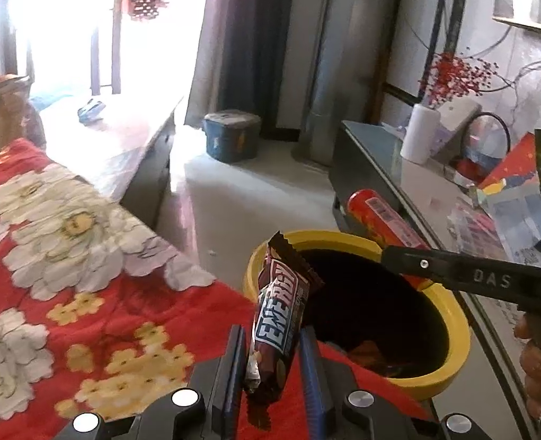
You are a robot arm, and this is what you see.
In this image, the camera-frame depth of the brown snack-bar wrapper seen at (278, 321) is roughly 11.0 cm.
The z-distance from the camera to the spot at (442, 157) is 104.9 cm.
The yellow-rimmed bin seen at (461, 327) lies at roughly 31.7 cm from the camera.
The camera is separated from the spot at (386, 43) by 160.6 cm.
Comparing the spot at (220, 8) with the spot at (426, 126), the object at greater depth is the spot at (220, 8).
